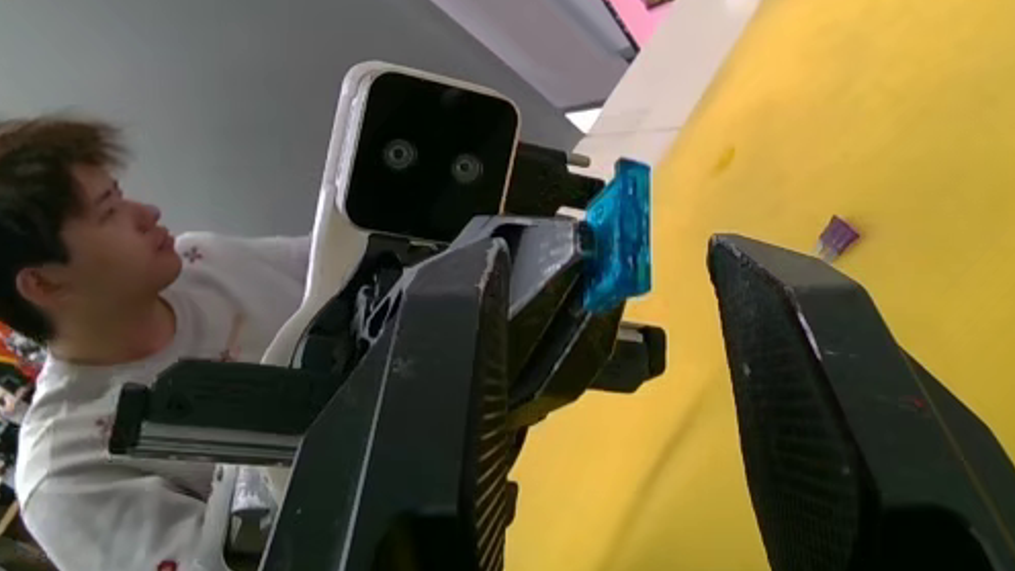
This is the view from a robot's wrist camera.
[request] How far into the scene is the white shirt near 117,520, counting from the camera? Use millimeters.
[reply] The z-distance from the camera to the white shirt near 117,520 is 794mm.
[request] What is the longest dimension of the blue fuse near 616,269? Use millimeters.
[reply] From one end to the other, the blue fuse near 616,269 is roughly 18mm.
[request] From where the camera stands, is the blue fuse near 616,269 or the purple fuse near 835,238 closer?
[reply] For the blue fuse near 616,269 versus the purple fuse near 835,238, closer to the camera is the blue fuse.
